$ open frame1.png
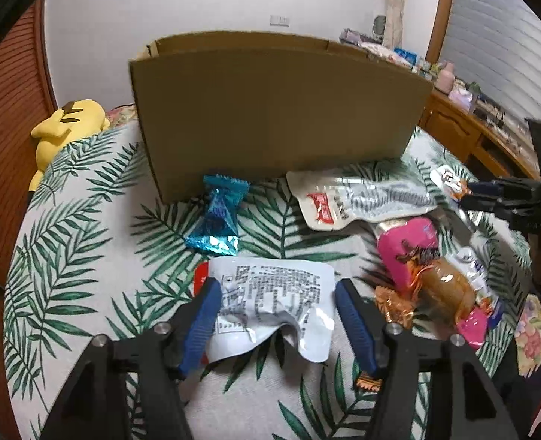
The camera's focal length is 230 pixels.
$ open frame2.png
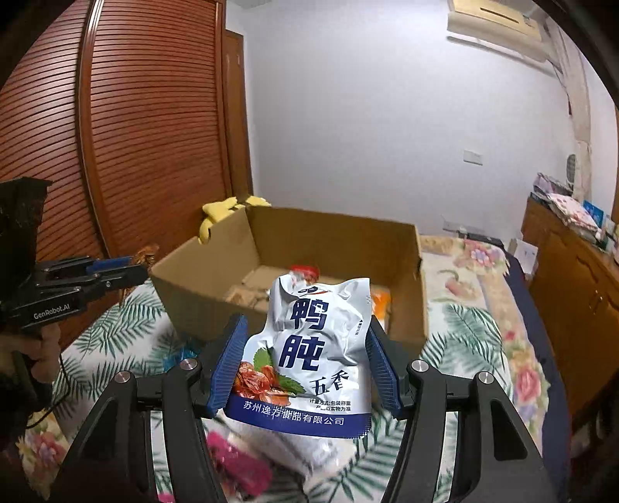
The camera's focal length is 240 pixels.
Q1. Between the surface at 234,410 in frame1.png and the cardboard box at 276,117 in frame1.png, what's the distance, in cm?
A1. 19.7 centimetres.

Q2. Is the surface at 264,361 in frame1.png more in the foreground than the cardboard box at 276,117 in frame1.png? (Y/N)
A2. Y.

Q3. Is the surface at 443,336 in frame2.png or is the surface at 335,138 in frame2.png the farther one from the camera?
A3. The surface at 335,138 in frame2.png.

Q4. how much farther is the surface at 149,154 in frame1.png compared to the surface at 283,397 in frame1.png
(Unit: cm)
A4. 4.3 centimetres.

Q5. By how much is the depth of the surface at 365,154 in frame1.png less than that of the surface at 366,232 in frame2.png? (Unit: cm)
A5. 12.8 centimetres.

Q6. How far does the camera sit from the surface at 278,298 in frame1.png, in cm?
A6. 11.0 centimetres.

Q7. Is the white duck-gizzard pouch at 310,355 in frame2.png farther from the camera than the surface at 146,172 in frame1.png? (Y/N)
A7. N.

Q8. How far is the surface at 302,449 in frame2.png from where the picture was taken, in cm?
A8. 16.8 centimetres.

